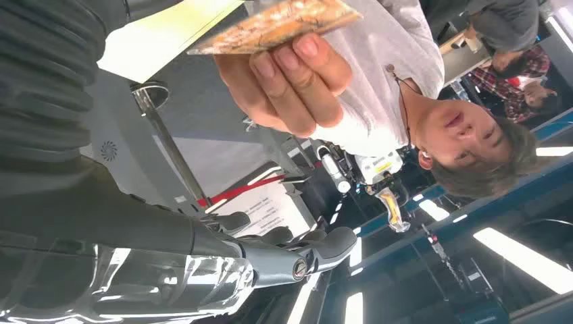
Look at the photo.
The spot at pixel (341, 45) — depth?
1. 0.33 meters
2. 1.17 meters
3. 0.62 meters
3.
Along the viewing direction, how far away is the spot at pixel (111, 125)?
1. 0.30 meters
2. 0.83 meters
3. 1.39 meters
4. 0.50 meters
3.
Figure out the depth difference between the spot at pixel (493, 39) and the closer spot at pixel (147, 179)
1. 0.42 meters
2. 0.69 meters
2.
The spot at pixel (385, 34) is how far from the camera?
1. 0.42 meters
2. 0.66 meters
2.
